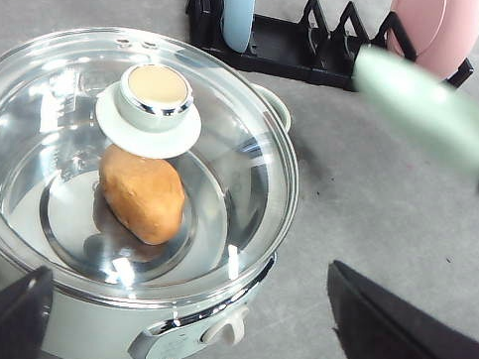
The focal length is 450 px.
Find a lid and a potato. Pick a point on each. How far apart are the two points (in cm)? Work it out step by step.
Lid: pixel (29, 140), depth ≈ 36.7 cm
Potato: pixel (143, 192), depth ≈ 34.9 cm
Difference across the image ≈ 10.3 cm
Depth difference = 36.7 - 34.9 = 1.8 cm
Total distance = sqrt(difference across the image^2 + depth difference^2) = sqrt(10.3^2 + 1.8^2) = 10.5 cm
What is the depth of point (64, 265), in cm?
35.9
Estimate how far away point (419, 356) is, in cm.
8.3
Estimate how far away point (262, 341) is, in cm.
41.1
